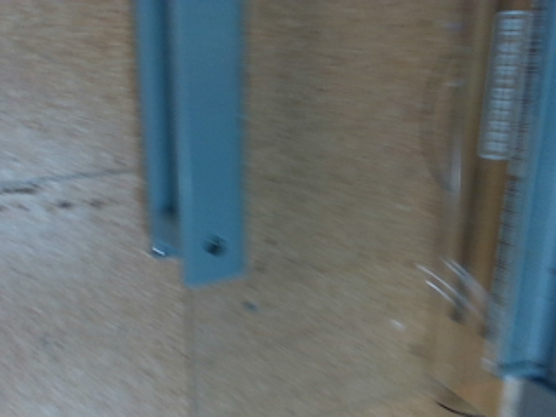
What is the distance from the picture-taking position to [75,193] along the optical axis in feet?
0.734

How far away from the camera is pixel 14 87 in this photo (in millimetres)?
204

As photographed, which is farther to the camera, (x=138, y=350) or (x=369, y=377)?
(x=369, y=377)

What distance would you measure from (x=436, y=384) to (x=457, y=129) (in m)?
0.164

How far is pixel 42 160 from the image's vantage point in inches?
8.47

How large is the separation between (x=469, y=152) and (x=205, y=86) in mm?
173

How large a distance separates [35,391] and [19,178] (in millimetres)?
97

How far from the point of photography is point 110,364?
250mm

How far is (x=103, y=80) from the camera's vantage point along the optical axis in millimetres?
217

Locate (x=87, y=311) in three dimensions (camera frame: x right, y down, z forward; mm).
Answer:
(-89, 47, 239)

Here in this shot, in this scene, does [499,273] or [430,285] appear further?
[430,285]

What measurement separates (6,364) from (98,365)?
38 millimetres

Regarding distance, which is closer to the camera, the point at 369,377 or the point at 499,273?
the point at 499,273

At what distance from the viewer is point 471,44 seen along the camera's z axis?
285 mm

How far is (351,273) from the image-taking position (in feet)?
0.966

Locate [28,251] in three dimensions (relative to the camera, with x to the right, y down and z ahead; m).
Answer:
(-0.107, 0.019, 0.222)

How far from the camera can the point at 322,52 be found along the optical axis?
0.828 ft
